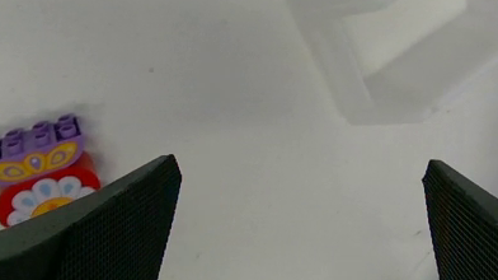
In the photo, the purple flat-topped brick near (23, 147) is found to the left of the gripper.
